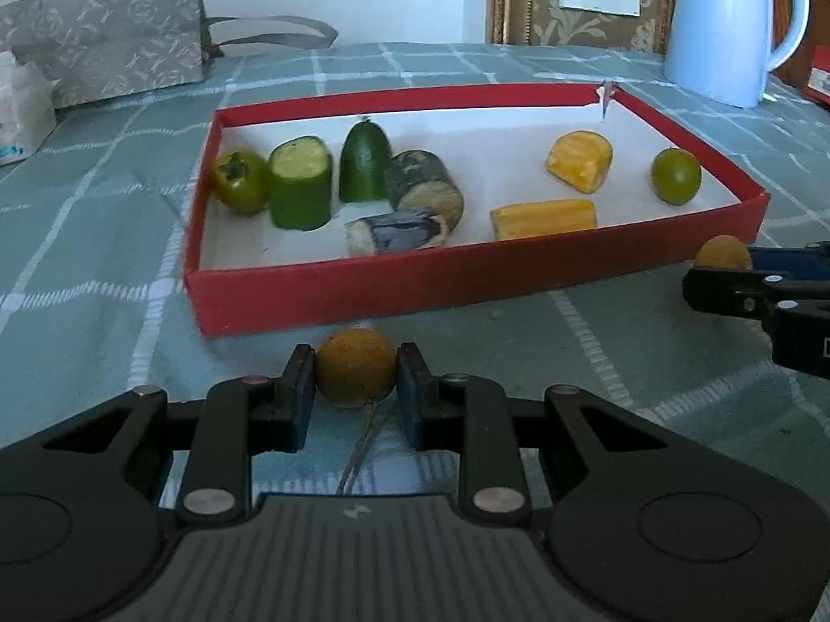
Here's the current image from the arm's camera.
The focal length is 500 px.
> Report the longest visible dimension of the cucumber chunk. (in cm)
5
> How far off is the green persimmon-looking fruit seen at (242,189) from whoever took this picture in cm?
25
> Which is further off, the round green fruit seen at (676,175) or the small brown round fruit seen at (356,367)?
round green fruit
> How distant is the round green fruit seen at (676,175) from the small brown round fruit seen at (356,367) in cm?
24
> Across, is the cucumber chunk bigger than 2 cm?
yes
